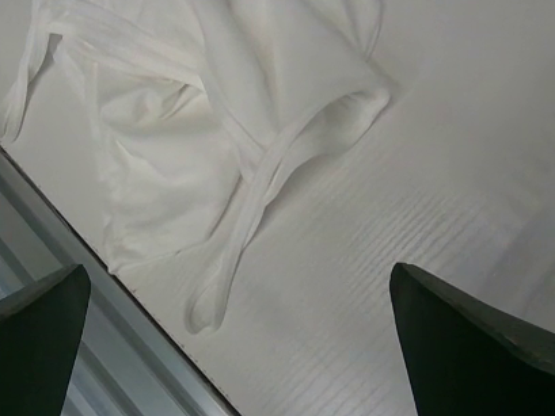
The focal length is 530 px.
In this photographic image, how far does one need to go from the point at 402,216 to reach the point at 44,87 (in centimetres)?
25.4

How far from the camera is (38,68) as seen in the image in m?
0.354

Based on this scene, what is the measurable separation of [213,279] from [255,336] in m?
0.040

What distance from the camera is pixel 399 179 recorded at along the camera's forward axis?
0.903 feet

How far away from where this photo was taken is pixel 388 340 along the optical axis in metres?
0.265

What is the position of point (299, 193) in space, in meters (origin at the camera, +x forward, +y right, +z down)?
(0.290, 0.011, -0.008)

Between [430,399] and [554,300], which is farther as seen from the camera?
[554,300]

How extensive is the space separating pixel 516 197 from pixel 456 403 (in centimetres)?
17.4

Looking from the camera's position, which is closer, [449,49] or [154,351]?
[449,49]

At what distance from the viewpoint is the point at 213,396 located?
286mm

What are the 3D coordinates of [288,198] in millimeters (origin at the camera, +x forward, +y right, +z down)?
(291, 6, -5)

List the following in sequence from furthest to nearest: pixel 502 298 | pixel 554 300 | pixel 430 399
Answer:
pixel 554 300, pixel 502 298, pixel 430 399

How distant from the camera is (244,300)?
0.290 metres

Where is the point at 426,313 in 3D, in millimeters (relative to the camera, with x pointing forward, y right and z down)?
(126, 35, 25)

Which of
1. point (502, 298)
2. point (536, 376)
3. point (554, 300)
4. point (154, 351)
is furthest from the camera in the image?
point (154, 351)

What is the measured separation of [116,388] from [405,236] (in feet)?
0.611

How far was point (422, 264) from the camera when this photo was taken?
26.6 centimetres

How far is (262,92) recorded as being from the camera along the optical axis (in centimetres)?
27.1

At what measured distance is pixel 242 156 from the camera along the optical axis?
0.912 feet

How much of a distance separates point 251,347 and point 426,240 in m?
0.107

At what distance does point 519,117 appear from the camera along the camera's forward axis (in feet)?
0.864

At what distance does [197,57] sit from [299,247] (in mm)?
118

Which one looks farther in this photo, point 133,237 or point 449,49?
point 133,237
